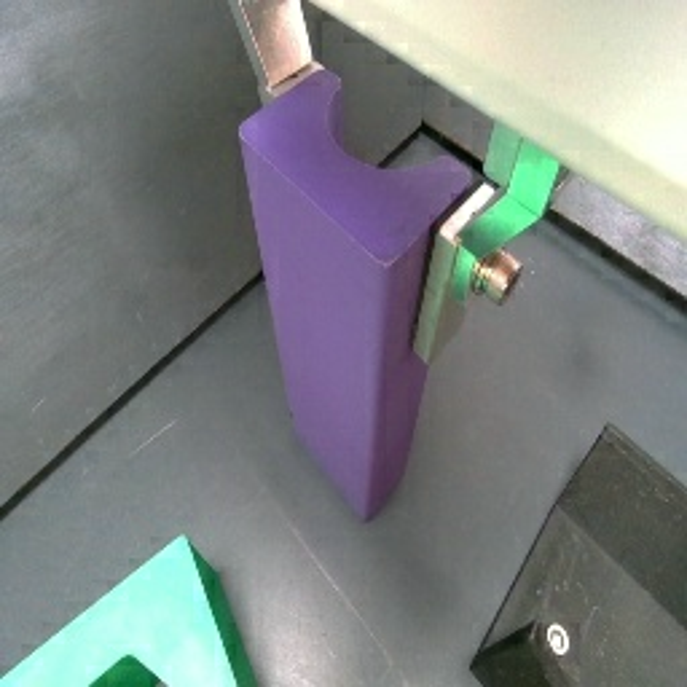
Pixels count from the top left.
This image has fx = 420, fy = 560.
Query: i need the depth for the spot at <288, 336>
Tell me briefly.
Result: Maybe 0.181 m.
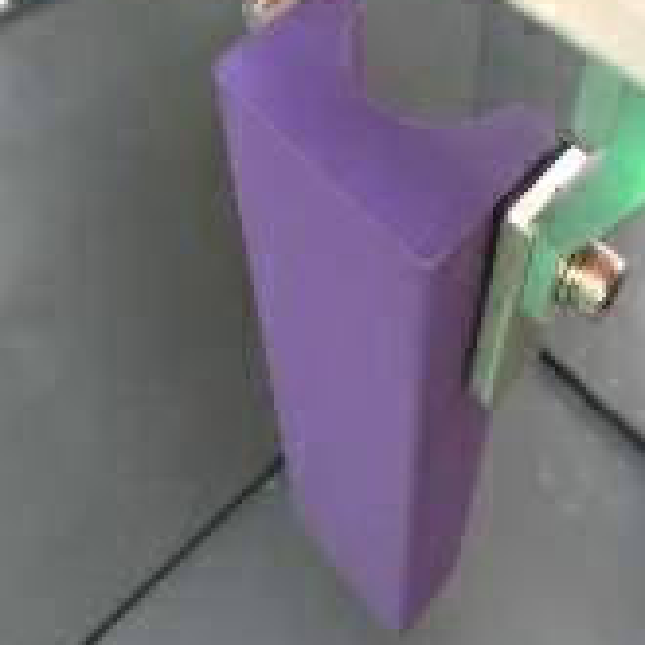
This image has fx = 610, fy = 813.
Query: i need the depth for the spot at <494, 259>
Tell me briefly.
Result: Maybe 0.121 m.
